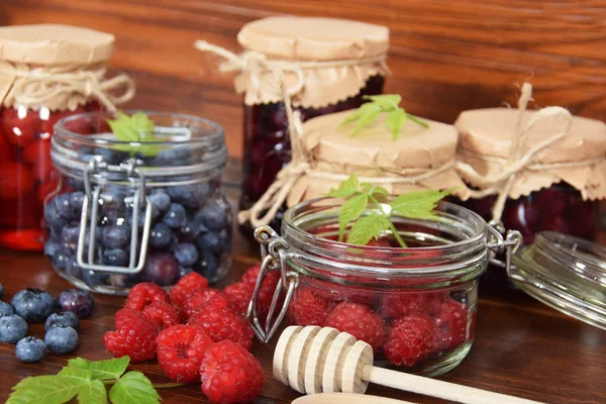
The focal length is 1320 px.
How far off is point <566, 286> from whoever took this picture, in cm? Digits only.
59.9
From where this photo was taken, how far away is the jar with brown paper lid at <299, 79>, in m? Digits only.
0.661
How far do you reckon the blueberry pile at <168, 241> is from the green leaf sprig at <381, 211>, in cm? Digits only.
10.6
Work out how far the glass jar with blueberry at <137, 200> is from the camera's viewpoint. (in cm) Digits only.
62.0
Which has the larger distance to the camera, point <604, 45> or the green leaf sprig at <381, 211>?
point <604, 45>
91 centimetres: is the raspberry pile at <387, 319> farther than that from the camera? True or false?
False
